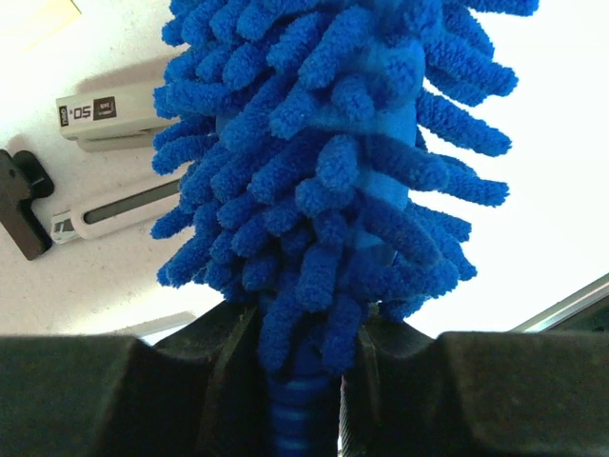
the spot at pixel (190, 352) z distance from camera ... 2.8 in
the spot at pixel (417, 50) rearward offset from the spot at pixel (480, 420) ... 1.8 in
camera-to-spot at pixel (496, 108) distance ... 11.4 in
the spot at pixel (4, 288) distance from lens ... 10.4 in
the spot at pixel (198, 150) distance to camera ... 4.1 in
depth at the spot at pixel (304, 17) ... 3.2 in
